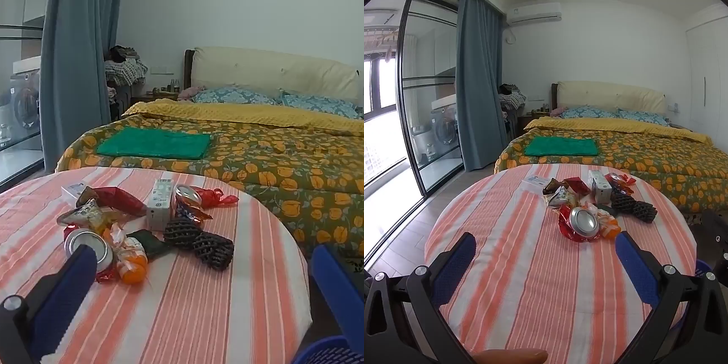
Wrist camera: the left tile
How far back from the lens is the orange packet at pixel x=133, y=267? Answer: approx. 31.4 centimeters
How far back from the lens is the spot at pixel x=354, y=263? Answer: approx. 66.3 centimeters
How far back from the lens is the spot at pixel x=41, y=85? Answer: approx. 164.3 centimeters
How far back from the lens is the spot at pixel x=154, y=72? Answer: approx. 261.8 centimeters
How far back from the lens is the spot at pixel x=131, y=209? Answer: approx. 47.1 centimeters
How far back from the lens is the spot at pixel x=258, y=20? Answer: approx. 213.1 centimeters
